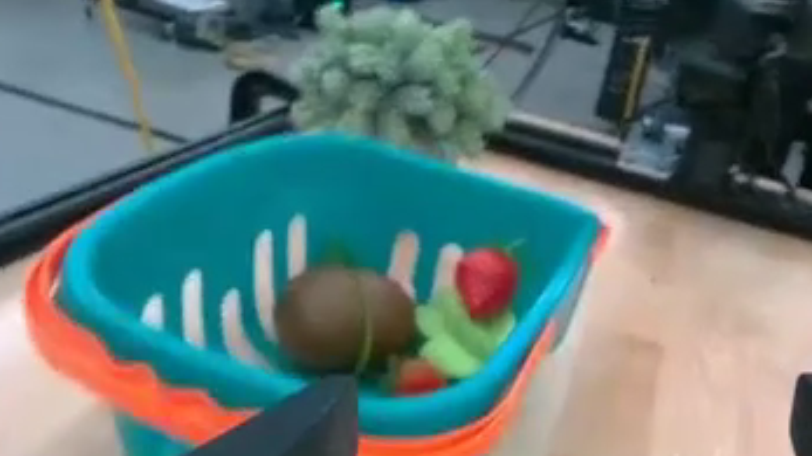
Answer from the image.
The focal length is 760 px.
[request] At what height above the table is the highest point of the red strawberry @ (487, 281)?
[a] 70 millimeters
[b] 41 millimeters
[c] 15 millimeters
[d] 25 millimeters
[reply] [a]
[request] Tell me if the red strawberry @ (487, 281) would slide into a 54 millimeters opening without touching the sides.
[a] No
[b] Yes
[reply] [b]
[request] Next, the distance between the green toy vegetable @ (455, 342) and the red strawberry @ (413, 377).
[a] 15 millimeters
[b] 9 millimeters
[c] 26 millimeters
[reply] [c]
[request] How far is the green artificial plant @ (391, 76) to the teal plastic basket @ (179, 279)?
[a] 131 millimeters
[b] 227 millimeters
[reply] [b]
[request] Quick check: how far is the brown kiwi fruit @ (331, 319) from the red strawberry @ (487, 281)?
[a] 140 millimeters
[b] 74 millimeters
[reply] [b]
